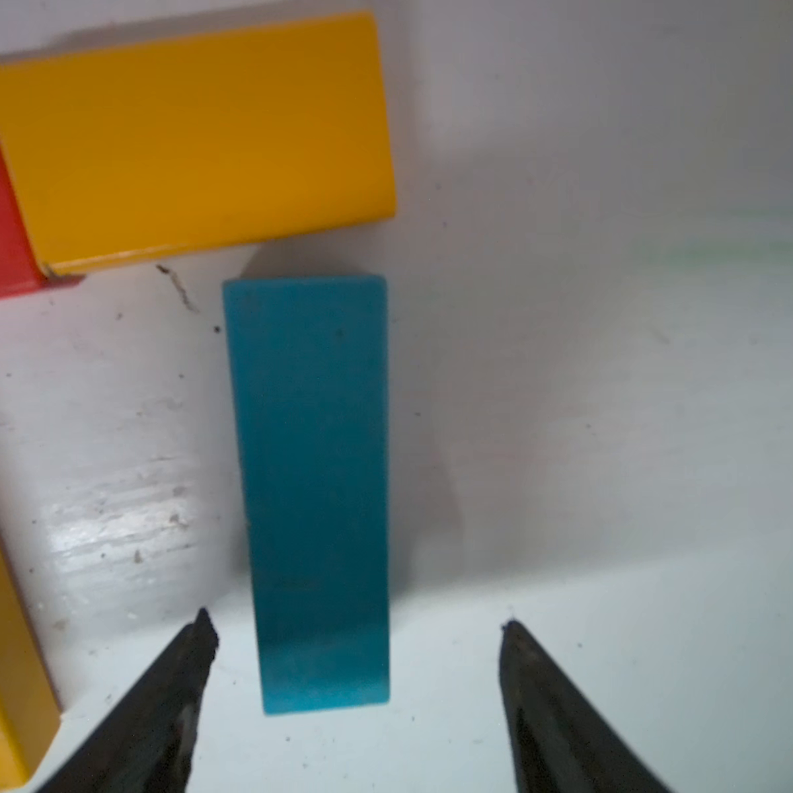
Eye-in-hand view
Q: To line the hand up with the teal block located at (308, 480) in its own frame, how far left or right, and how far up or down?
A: left: 0.3 in, up: 1.4 in
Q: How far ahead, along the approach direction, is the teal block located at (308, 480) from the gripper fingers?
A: 0.3 in
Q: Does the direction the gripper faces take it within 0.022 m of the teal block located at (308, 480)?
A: no
